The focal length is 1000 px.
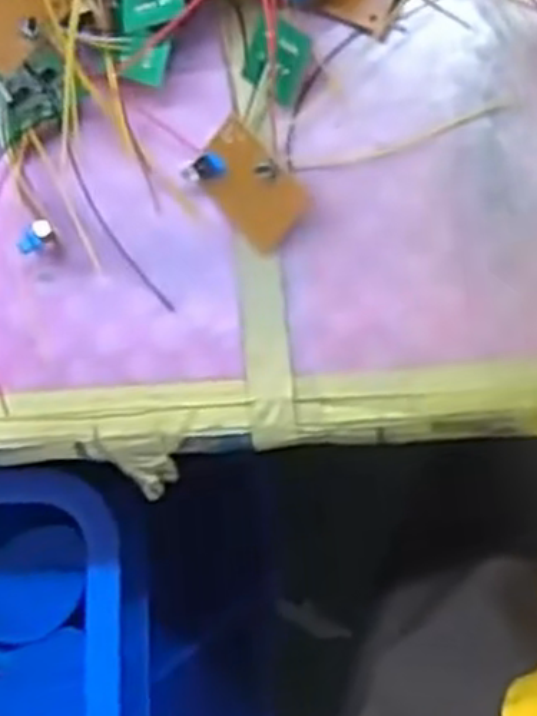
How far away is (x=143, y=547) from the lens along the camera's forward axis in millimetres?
562

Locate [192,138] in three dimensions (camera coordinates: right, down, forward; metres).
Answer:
(-0.028, -0.082, 0.368)

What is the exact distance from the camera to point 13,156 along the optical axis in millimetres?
378

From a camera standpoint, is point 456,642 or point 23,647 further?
point 23,647

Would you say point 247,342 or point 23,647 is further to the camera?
point 23,647

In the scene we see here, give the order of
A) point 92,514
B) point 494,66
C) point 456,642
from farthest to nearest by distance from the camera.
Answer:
point 92,514 > point 456,642 > point 494,66

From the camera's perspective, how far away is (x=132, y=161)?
369mm

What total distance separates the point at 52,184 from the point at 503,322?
0.569 ft

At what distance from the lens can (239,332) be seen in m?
0.37

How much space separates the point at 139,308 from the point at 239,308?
0.126 ft

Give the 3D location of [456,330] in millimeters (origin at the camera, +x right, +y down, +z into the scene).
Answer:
(66, -10, 350)

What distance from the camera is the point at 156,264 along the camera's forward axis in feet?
1.23

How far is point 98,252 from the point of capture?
0.38m

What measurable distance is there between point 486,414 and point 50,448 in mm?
166

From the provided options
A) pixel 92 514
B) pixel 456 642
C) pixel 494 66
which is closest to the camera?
pixel 494 66

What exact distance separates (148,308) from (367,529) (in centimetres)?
27.0

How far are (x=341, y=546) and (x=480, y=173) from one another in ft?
1.06

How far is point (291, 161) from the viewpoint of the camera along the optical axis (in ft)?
1.17

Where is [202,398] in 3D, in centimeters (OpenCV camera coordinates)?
(-2.3, 1.4, 38.0)

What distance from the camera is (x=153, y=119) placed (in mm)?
366

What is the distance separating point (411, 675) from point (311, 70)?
0.26m

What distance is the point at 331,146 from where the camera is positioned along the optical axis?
0.35m

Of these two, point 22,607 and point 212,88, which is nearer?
point 212,88
